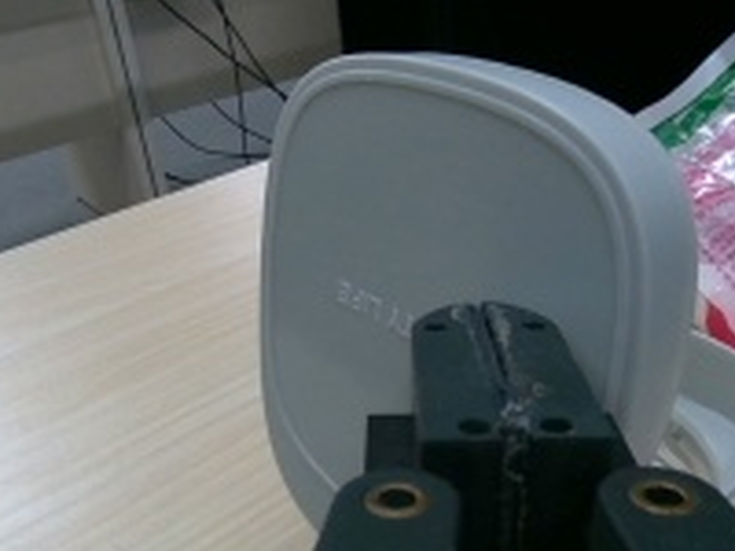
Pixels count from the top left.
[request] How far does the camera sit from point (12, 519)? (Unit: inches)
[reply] around 11.7 in
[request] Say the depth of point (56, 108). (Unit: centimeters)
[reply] around 162.1 cm
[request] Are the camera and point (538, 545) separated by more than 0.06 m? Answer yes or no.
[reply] yes
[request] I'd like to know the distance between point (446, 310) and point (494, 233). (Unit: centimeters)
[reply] around 1.4 cm
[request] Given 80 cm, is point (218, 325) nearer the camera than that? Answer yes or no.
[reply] yes
